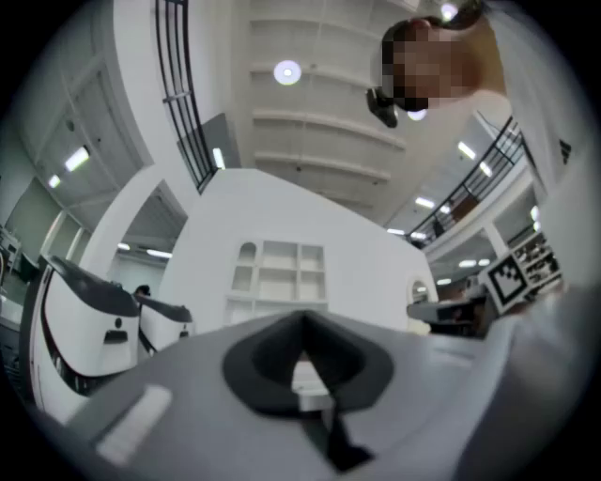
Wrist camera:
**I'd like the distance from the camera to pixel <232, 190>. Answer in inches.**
Around 86 in.

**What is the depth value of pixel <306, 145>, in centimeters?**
Somewhere near 443 cm.

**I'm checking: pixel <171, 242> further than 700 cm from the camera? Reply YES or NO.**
NO

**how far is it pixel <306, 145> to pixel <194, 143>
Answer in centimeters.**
~372 cm

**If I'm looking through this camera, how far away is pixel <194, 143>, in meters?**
I'd say 1.80 m.

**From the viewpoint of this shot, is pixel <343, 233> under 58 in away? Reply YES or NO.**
NO

